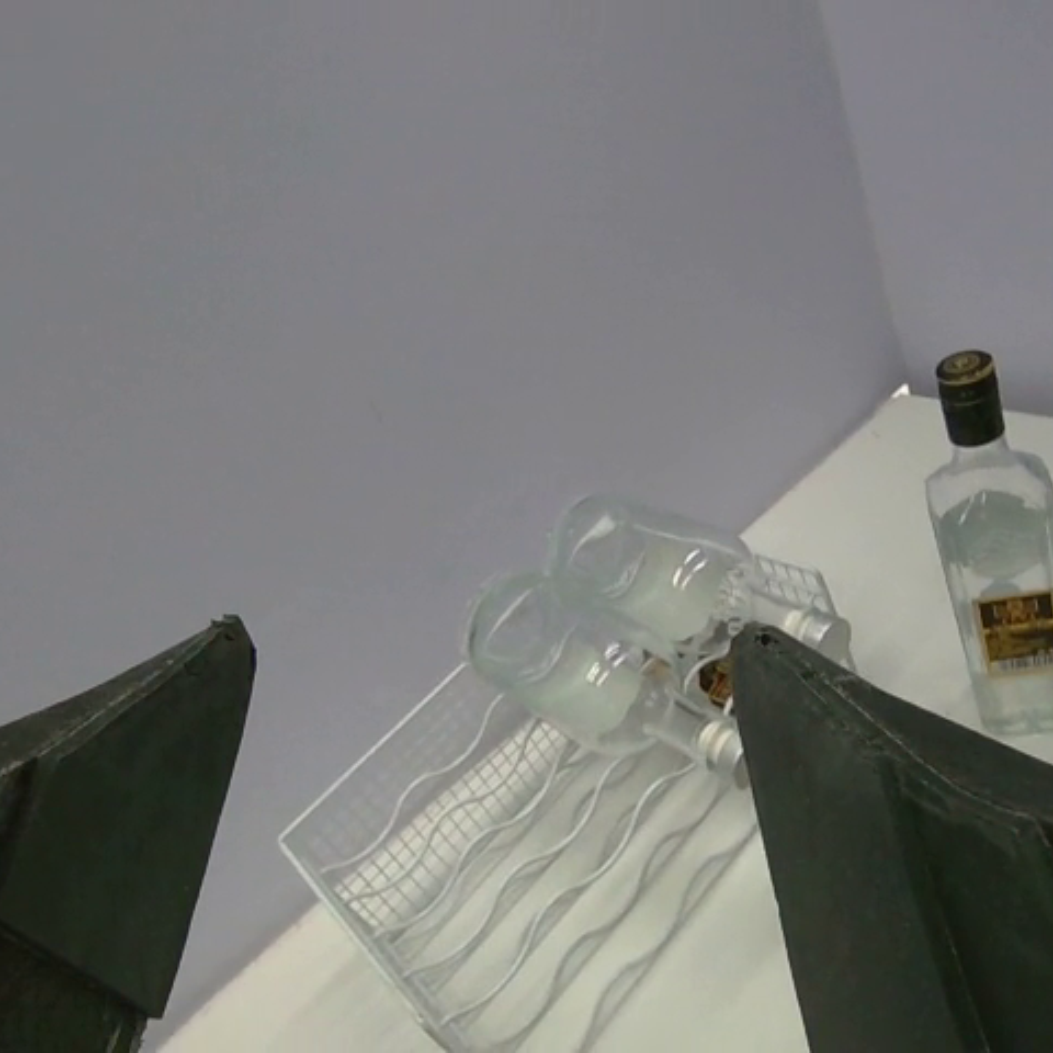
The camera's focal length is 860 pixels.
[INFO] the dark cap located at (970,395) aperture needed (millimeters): 29
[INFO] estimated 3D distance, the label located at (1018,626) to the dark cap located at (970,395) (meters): 0.16
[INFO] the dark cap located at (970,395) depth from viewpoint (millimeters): 459
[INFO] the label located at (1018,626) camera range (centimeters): 52
